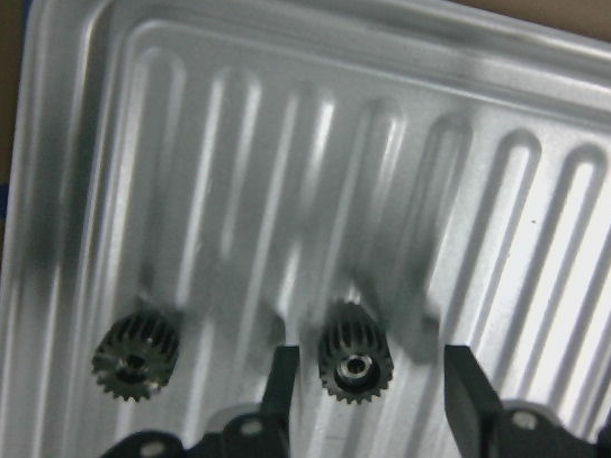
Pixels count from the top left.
Input: Which side of the image would the bearing gear located at x=136, y=353 move toward on its way to the ribbed metal tray located at x=261, y=140, the left or the right? Format: JSON
Output: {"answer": "right"}
Input: The bearing gear located at x=136, y=353 remains still. In the picture, must the ribbed metal tray located at x=261, y=140 travel down or up to get to it? Format: JSON
Output: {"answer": "down"}
Input: Is the bearing gear located at x=136, y=353 thinner than 4.6 centimeters in width? Format: JSON
Output: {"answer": true}
